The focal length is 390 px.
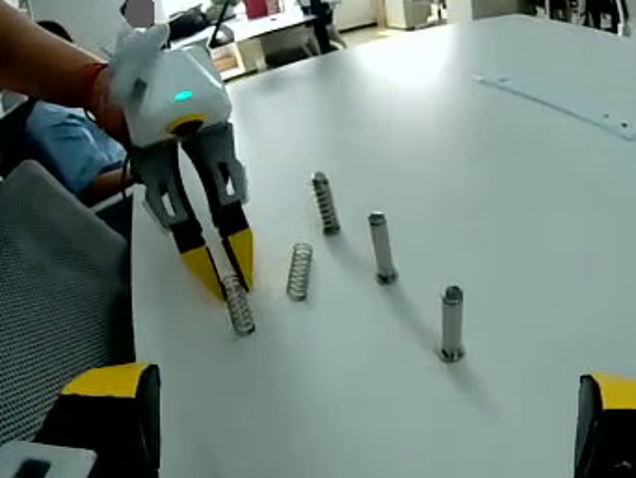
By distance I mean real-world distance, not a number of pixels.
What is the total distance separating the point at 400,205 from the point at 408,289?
0.350 feet

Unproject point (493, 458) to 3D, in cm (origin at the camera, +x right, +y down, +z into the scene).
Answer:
(9.0, 12.2, 17.5)

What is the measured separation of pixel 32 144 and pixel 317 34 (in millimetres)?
871

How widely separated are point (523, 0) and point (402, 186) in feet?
14.188

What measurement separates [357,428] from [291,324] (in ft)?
0.317

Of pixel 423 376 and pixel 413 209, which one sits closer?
pixel 423 376

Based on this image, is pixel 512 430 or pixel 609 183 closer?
pixel 512 430

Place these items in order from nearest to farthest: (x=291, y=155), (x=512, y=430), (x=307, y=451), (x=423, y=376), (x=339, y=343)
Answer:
(x=512, y=430) < (x=307, y=451) < (x=423, y=376) < (x=339, y=343) < (x=291, y=155)

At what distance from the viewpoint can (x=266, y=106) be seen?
2.159 ft

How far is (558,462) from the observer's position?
0.159 meters

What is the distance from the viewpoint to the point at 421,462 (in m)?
0.186

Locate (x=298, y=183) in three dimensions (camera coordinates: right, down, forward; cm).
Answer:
(-2.2, -6.1, 43.5)

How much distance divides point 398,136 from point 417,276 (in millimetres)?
241

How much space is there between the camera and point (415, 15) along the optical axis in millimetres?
4058

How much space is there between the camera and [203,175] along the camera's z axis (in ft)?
0.991

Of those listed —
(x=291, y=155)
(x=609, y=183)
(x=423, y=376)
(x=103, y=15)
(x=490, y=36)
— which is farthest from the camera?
(x=103, y=15)

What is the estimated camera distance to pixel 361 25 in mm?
4485

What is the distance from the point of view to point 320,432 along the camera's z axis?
8.43 inches

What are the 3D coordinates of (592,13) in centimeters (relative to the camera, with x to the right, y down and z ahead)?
(287.1, -231.5, 290.1)

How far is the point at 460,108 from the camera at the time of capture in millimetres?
505

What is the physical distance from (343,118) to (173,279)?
34.0 cm

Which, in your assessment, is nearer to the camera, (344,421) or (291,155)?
(344,421)

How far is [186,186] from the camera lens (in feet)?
1.604
